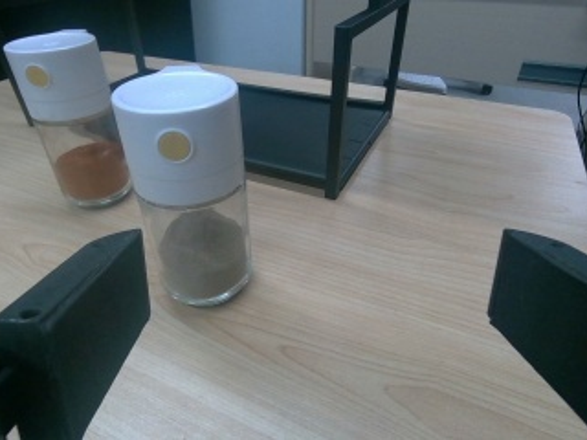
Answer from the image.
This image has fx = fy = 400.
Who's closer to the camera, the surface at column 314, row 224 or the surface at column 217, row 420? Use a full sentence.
Measured from the camera, the closer of the surface at column 314, row 224 and the surface at column 217, row 420 is the surface at column 217, row 420.

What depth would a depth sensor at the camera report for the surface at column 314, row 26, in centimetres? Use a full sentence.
The surface at column 314, row 26 lies at roughly 167.9 cm from the camera.

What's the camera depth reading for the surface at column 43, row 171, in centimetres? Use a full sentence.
The depth at the surface at column 43, row 171 is 40.2 cm.

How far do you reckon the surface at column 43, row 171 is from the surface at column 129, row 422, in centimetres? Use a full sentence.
The real-world distance between the surface at column 43, row 171 and the surface at column 129, row 422 is approximately 31.0 cm.

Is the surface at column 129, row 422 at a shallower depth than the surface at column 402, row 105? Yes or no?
yes

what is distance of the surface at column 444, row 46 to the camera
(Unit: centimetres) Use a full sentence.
The distance from the camera to the surface at column 444, row 46 is 150.5 cm.

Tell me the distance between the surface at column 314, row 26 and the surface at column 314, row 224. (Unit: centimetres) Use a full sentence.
The surface at column 314, row 26 and the surface at column 314, row 224 are 157.8 cm apart.

